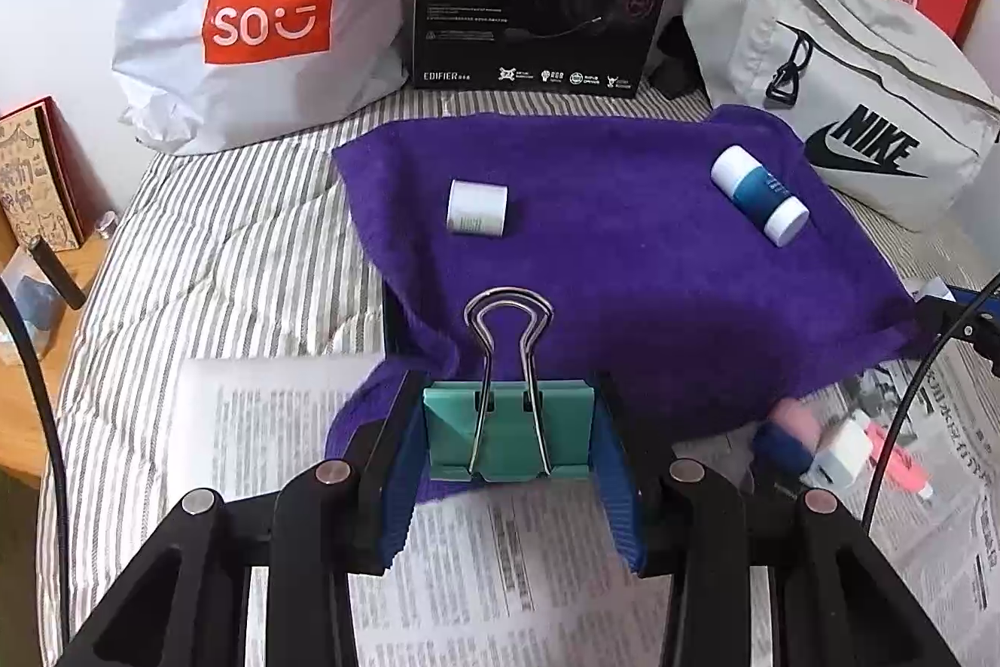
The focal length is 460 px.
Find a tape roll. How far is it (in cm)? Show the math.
Location: (478, 210)
Endpoints: (447, 206), (506, 212)
Size in the image = sqrt((506 - 447)**2 + (212 - 206)**2) = 59 px
True size ~ 3.2 cm
Depth = focal length * true size / size in the image = 460 * 3.2 / 59 = 24.9 cm
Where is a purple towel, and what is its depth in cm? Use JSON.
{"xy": [591, 225], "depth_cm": 28.2}
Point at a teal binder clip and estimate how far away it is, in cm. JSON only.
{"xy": [508, 436], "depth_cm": 10.6}
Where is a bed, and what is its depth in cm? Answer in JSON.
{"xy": [214, 240], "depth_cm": 25.1}
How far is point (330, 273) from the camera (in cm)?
24.4
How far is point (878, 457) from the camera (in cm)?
19.0
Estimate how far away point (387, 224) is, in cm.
22.4
